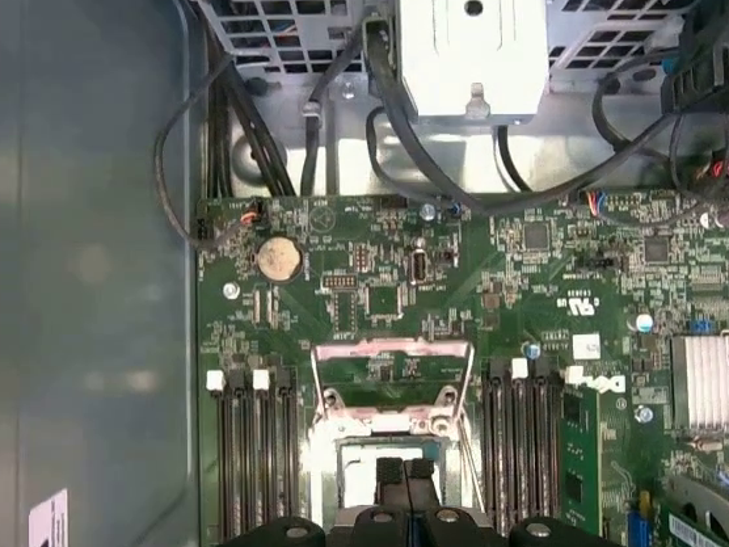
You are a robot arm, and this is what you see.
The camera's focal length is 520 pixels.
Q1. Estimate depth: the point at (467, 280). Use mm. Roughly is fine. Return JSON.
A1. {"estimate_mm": 247}

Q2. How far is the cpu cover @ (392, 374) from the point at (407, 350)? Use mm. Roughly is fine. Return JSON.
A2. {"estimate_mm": 13}

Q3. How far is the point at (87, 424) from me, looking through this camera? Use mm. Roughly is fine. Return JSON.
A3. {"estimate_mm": 154}

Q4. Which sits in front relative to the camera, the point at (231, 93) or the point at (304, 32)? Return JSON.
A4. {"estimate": "point at (304, 32)"}

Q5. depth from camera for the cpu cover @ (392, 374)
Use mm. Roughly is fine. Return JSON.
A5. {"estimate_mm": 245}

